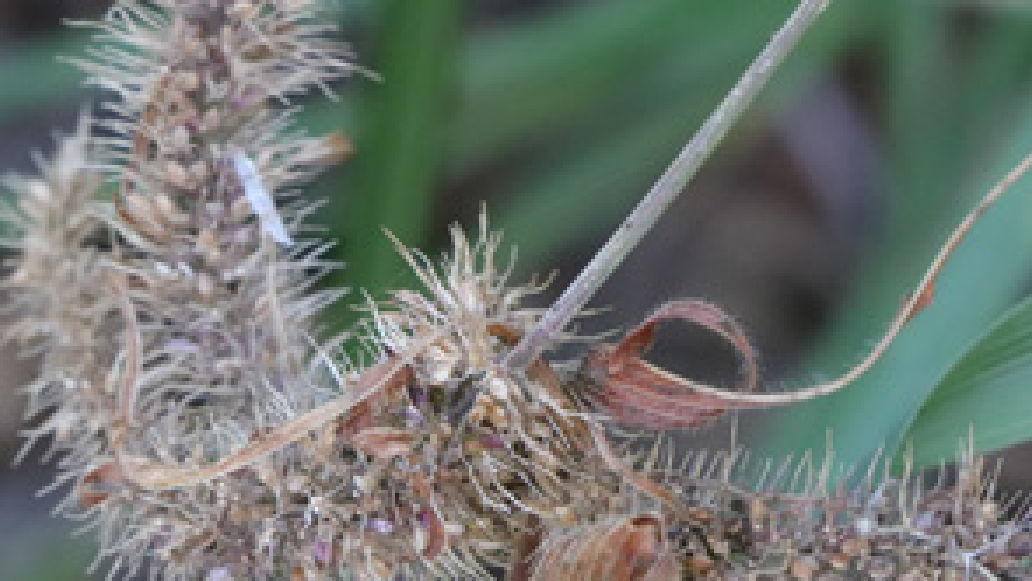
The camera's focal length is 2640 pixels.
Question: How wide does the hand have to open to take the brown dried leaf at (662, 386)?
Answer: 0.008 m

